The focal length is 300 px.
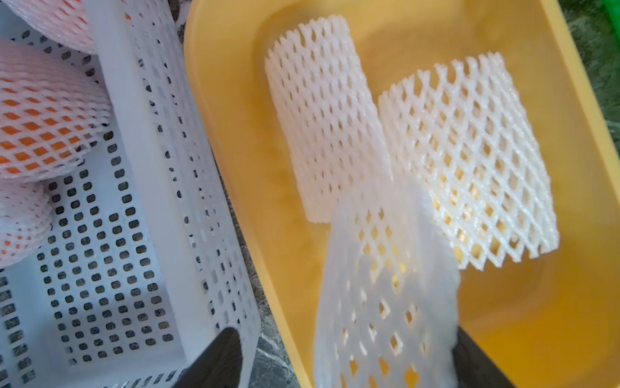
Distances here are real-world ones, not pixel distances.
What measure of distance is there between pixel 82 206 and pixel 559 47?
328mm

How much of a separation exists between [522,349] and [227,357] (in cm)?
15.9

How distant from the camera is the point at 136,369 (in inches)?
10.49

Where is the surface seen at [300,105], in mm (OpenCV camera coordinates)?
(-5, -46, 164)

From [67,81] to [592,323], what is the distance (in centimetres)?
33.0

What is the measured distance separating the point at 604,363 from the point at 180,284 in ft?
0.60

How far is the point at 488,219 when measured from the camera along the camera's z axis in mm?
139

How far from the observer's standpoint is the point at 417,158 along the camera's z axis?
147mm

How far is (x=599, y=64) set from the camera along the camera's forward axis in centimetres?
15.7

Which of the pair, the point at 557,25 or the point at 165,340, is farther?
the point at 165,340

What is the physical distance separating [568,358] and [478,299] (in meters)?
0.05

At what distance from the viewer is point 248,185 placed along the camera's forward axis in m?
0.17

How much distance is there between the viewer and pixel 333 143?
15.8 cm

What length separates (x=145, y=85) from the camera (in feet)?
0.42

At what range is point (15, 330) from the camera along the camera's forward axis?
0.27 meters

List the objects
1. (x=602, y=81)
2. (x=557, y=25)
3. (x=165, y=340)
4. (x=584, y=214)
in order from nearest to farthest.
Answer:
1. (x=557, y=25)
2. (x=584, y=214)
3. (x=602, y=81)
4. (x=165, y=340)

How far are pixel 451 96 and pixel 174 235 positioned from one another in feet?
0.44

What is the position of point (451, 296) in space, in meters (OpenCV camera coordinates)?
(0.041, 0.027, 0.085)

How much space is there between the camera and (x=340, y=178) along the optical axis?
15.9cm

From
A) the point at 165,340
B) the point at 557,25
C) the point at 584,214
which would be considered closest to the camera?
the point at 557,25

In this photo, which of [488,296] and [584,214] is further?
[488,296]

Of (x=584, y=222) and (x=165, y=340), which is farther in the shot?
(x=165, y=340)

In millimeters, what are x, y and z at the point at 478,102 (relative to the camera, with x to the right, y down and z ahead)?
(81, -41, 135)
